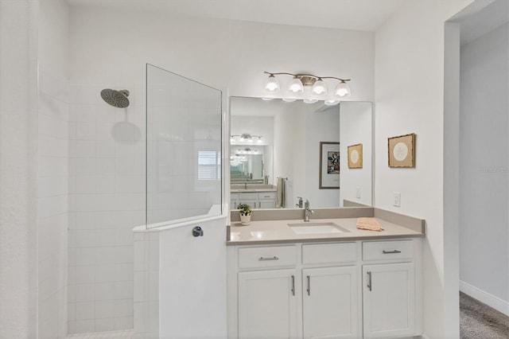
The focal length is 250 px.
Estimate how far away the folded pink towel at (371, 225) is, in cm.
204.3
